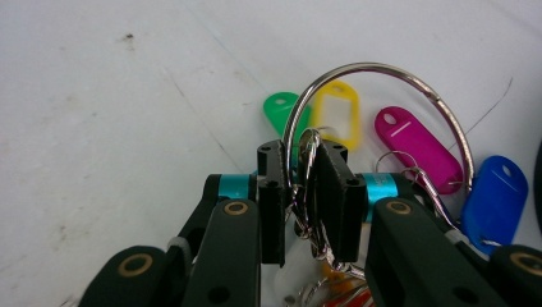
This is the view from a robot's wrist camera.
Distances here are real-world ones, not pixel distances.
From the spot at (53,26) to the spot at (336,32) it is 7.0 inches.
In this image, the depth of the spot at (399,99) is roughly 5.4 inches.
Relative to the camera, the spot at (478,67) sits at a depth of 5.4 inches.
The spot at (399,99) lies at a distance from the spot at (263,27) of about 3.3 inches.
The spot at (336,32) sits 6.0 inches from the camera.
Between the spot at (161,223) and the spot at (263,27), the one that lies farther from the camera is the spot at (263,27).
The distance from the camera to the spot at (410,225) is 2.4 inches.
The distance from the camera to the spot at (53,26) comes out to 6.9 inches.
